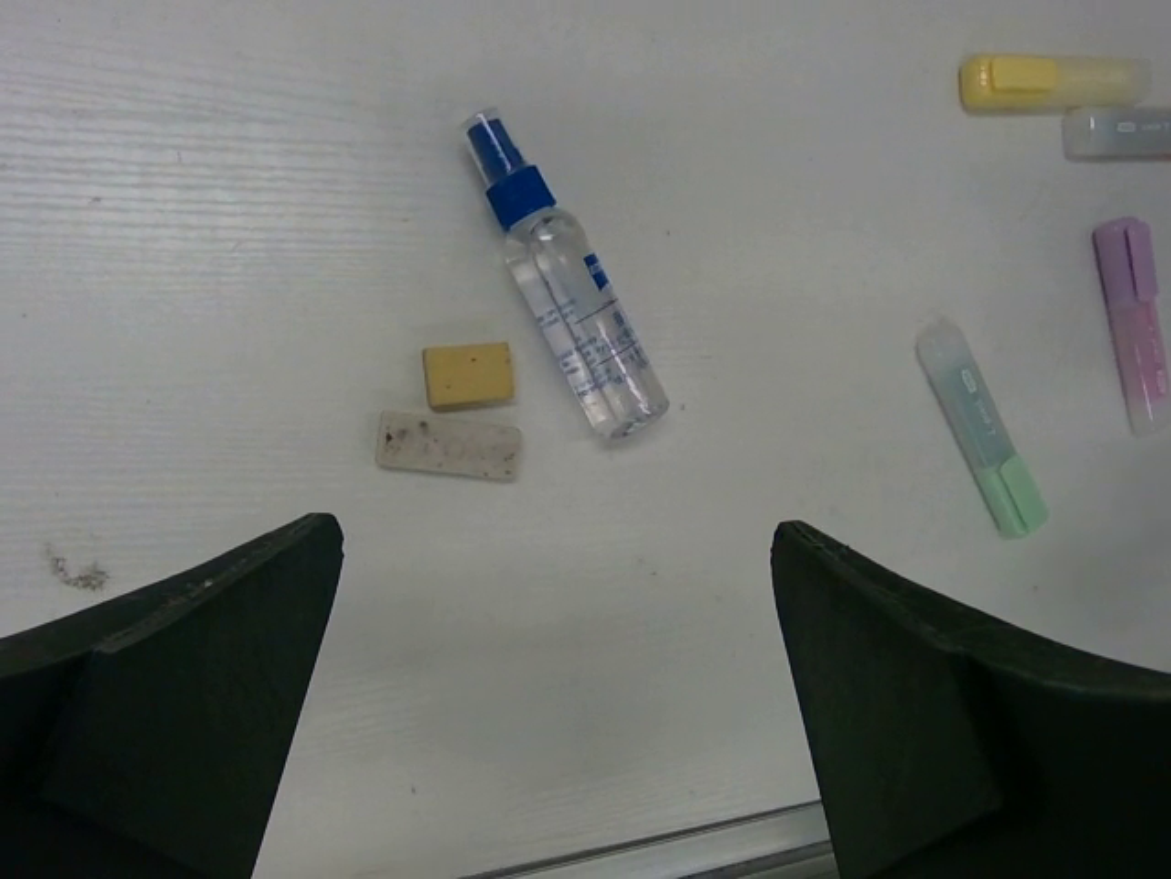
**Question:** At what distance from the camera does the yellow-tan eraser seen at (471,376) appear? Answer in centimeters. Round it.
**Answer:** Estimated at 27 cm.

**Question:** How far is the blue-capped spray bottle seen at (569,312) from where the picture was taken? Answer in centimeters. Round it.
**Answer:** 27 cm, roughly.

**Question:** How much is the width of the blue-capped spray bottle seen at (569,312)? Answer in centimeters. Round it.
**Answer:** 3 cm wide.

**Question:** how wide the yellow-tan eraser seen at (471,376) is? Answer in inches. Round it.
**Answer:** Close to 1 in.

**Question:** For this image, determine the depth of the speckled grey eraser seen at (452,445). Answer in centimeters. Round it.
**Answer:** Around 27 cm.

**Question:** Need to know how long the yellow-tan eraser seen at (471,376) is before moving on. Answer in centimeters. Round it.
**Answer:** Approximately 3 cm.

